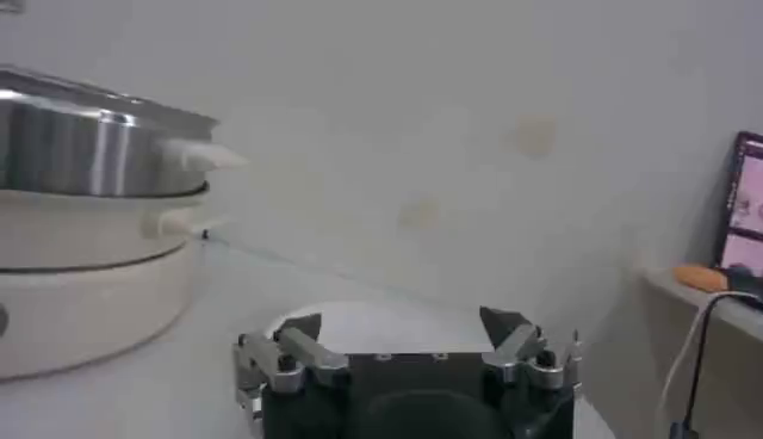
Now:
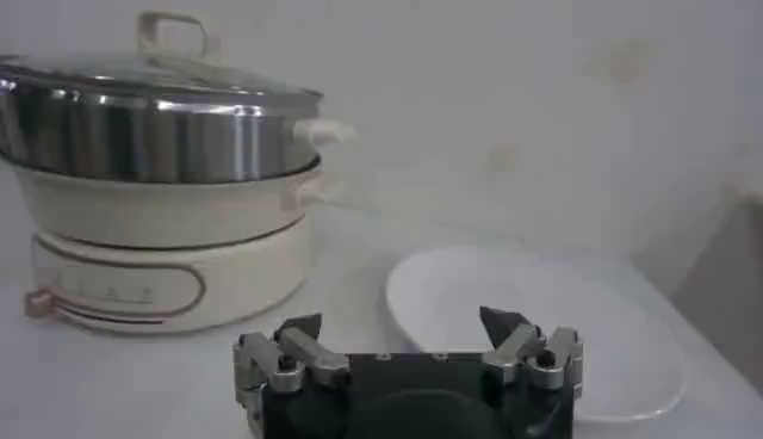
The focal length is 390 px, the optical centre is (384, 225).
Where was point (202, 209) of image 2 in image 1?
[37, 221]
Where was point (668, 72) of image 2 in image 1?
[573, 152]
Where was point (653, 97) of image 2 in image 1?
[561, 173]
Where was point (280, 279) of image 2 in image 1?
[142, 318]
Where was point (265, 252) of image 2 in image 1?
[123, 283]
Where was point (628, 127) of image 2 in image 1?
[539, 198]
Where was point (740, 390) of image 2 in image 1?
out of view
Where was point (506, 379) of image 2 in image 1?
on the gripper
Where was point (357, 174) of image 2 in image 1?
[273, 217]
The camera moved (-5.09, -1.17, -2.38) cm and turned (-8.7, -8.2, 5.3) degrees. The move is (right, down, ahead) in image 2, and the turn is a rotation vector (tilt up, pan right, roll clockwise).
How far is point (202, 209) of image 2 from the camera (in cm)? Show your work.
In image 1: (37, 221)
Lens distortion: small
With the camera's turn undone = (37, 221) rotated by (8.7, 8.2, -5.3) degrees = (123, 192)
Shift in x = 123 - 202 = -79 px
Pixels from centre = 123 - 384 = -261 px
Depth = (focal length * move right - pixels from centre * move ahead) / shift = (390 * (-5.09) - (-261) * (-2.38)) / (-79) = (-1985.1 - 621.18) / (-79) = -2606.28 / (-79) = 33.0 cm
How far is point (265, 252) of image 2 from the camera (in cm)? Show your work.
In image 1: (123, 283)
Lens distortion: small
With the camera's turn undone = (123, 283) rotated by (8.7, 8.2, -5.3) degrees = (203, 240)
Shift in x = 203 - 265 = -62 px
Pixels from centre = 203 - 384 = -181 px
Depth = (focal length * move right - pixels from centre * move ahead) / shift = (390 * (-5.09) - (-181) * (-2.38)) / (-62) = (-1985.1 - 430.78) / (-62) = -2415.88 / (-62) = 39.0 cm
